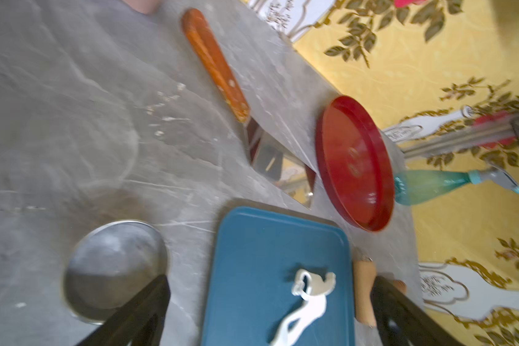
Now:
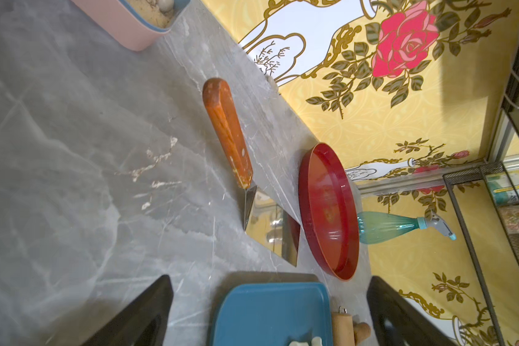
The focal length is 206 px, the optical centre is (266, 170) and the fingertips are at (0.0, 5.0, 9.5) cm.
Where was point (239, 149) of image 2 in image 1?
[226, 79]
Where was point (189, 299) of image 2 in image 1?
[197, 209]
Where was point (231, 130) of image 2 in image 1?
[212, 57]
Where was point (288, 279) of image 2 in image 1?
[299, 216]
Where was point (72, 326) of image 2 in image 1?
[109, 204]
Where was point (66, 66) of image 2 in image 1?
[95, 28]
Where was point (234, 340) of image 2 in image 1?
[239, 250]
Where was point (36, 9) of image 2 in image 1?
out of view
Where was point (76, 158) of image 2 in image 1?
[106, 93]
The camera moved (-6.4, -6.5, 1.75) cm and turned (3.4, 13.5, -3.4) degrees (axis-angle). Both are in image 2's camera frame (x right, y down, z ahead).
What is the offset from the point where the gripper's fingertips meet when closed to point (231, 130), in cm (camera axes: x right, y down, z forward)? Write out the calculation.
In image 1: (212, 57)
Lens distortion: small, but non-square pixels can throw off triangulation
Depth by eye ≈ 17.0 cm
Right of the camera ≈ -3.0 cm
Down from the camera ≈ -3.1 cm
Offset = (right, down, depth) − fingertips = (-3.0, -3.1, 17.0) − (0.0, 5.0, 9.5) = (-3.0, -8.1, 7.5) cm
Between the fingers? no
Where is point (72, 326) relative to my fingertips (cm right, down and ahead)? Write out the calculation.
In image 1: (109, 204)
Lens distortion: small
Corrected for the turn = (109, 204) rotated by (-3.4, -13.5, 3.4) degrees = (7, 214)
Shift in y = 214 − 326 = -112 px
Pixels from centre = 214 − 170 = 44 px
Depth = (focal length × move down − pixels from centre × move ahead) / shift = (206 × (-6.5) − 44 × 1.75) / (-112) = (-1339 − 77) / (-112) = -1416 / (-112) = 12.6 cm
Right of the camera ≈ -11.9 cm
Down from the camera ≈ 8.9 cm
Offset = (right, down, depth) − fingertips = (-11.9, 8.9, 12.6) − (0.0, 5.0, 9.5) = (-11.9, 3.9, 3.1) cm
Between the fingers? no
